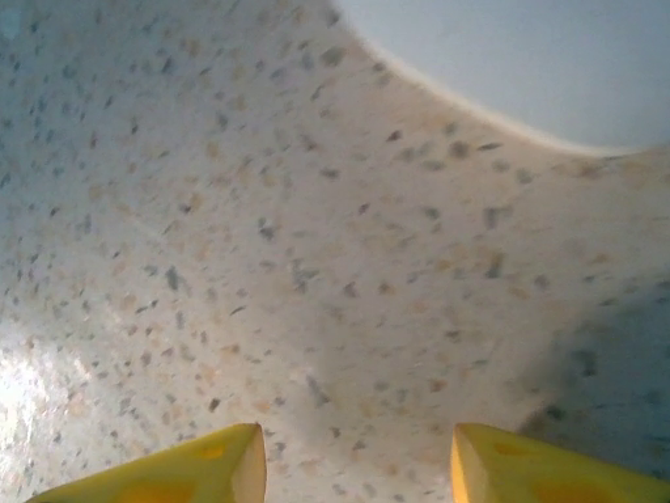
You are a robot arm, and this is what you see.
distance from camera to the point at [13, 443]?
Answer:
The depth is 14cm.
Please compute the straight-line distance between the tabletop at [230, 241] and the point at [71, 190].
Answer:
Estimated: 4cm.
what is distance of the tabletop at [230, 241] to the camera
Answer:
Its depth is about 11cm.
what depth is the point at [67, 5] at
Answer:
The depth is 12cm.
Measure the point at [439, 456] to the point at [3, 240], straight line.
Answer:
Estimated: 12cm.
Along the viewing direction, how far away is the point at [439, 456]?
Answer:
10cm from the camera.
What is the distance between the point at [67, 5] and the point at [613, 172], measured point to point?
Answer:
It's about 12cm.
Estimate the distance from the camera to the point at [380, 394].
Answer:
Estimated at 10cm.
